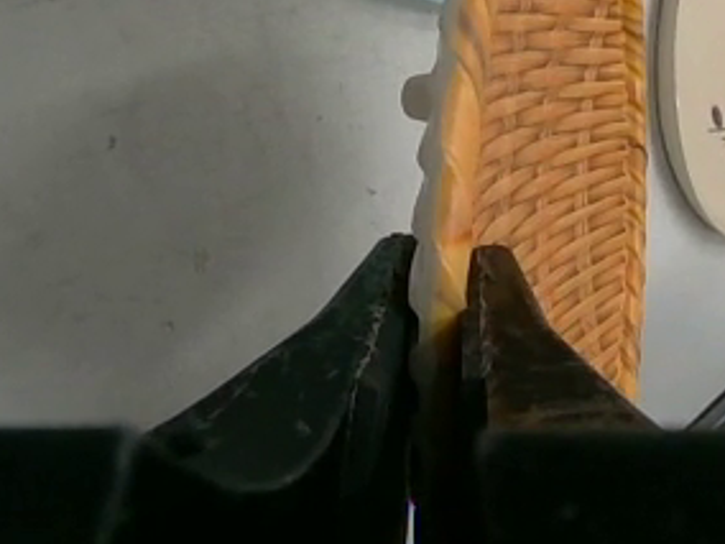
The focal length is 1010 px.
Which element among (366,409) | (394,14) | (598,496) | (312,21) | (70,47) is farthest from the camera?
(394,14)

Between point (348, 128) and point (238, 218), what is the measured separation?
0.158 ft

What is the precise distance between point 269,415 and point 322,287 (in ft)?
0.798

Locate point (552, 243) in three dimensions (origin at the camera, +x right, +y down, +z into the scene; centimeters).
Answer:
(3.8, -0.6, 20.1)

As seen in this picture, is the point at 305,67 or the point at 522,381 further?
the point at 305,67

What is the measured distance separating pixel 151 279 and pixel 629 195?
0.436 ft

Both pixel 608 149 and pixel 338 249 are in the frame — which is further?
pixel 338 249

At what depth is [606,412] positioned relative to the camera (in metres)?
0.083

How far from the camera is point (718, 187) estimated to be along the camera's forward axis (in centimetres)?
47.8

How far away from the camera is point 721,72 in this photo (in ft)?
1.515

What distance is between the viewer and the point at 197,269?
29.5 centimetres

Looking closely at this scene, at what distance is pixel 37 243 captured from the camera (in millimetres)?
261

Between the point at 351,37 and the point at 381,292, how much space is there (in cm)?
20.8

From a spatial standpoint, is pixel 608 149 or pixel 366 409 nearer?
pixel 366 409

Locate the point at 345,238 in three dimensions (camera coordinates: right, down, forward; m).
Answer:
(-0.005, -0.011, 0.331)

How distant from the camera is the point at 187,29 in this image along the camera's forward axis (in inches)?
10.78

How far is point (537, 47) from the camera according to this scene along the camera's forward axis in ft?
0.580

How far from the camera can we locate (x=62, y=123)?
0.844 feet

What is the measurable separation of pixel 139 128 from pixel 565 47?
12.8 cm

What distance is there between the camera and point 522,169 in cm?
18.2

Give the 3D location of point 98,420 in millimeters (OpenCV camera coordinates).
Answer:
(-70, 39, 285)

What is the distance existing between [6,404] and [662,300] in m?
0.318

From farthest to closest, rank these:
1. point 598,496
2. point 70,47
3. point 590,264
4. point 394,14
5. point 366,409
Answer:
point 394,14, point 70,47, point 590,264, point 366,409, point 598,496
